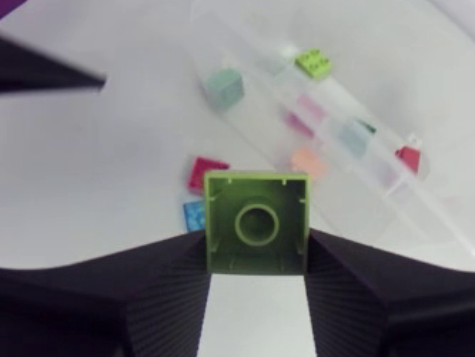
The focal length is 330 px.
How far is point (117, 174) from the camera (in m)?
0.305
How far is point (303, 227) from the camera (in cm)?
9.6
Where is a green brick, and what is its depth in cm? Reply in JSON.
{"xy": [258, 220], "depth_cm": 10.2}
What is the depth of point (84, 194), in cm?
29.3
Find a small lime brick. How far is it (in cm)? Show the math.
Pixel: (314, 60)
Edges: (300, 51), (326, 76)
Apparent size = √((326 - 300)² + (76 - 51)²) = 36 px
Physical size ≈ 4.1 cm
Depth = focal length · physical size / apparent size = 330 · 4.1 / 36 = 37.6 cm
